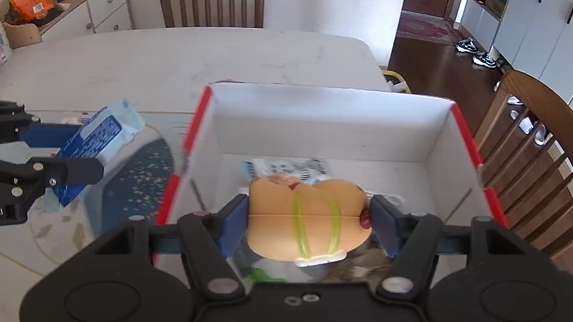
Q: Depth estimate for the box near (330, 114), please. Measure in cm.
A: 32.7cm
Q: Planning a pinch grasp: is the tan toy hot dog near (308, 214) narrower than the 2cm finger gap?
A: nope
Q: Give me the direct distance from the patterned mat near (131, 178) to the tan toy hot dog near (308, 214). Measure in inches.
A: 11.9in
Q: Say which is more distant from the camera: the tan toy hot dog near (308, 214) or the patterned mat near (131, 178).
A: the patterned mat
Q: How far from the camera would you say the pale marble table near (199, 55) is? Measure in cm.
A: 53.9cm
